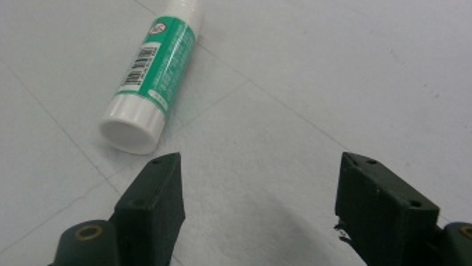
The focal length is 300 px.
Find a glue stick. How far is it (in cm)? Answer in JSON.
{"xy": [137, 113], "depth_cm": 12.4}
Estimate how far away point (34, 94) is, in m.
0.158
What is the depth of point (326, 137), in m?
0.152
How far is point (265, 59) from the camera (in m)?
0.181
